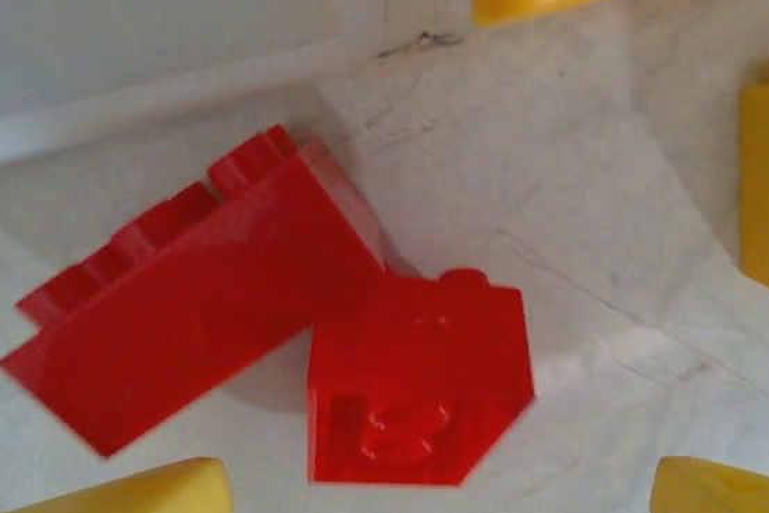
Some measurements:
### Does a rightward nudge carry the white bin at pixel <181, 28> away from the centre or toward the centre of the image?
toward the centre

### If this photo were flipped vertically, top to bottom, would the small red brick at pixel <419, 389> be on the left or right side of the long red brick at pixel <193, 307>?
right

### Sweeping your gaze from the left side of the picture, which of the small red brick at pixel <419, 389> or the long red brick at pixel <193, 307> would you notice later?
the small red brick

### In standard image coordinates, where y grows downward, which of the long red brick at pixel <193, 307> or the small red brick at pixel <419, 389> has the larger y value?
the small red brick

